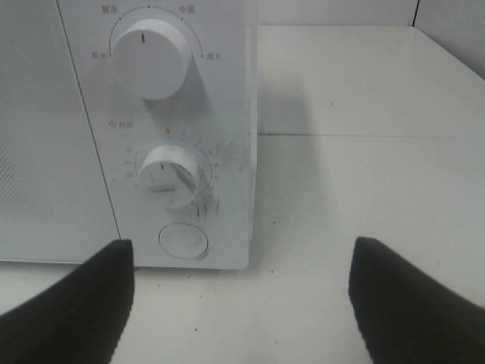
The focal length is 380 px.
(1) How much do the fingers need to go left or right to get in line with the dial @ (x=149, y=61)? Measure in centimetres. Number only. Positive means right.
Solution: -4
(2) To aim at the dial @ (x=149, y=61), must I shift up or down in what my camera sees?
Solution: up
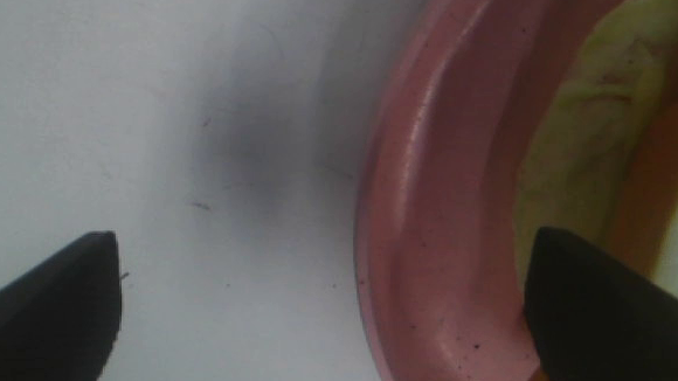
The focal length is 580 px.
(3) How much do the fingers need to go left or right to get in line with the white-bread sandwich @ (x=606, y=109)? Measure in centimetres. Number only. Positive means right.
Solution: +7
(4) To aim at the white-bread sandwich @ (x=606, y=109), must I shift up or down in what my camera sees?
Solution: up
